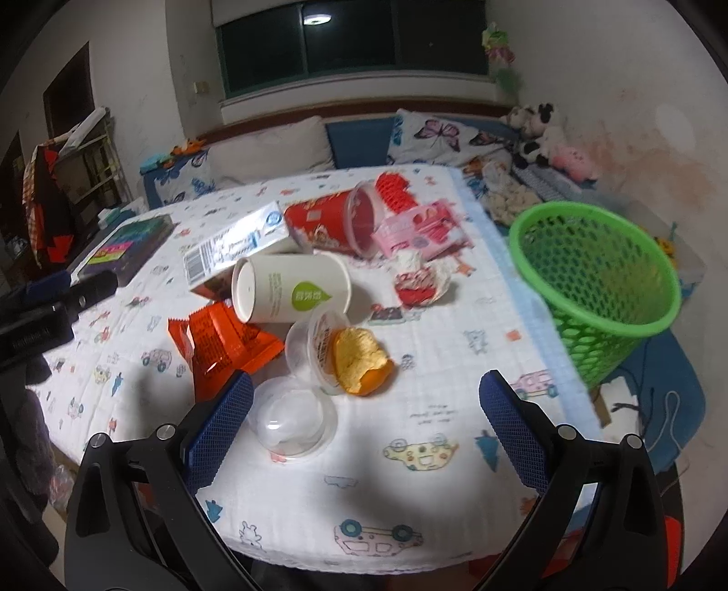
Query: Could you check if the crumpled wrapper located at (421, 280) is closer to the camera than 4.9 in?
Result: no
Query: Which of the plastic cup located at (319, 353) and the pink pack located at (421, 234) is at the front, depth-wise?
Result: the plastic cup
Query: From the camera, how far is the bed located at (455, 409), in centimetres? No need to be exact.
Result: 19 cm
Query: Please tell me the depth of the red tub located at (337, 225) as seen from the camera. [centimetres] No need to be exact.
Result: 31 cm
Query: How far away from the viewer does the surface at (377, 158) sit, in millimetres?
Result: 1246 mm
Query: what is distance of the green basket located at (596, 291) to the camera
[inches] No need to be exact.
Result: 15 in
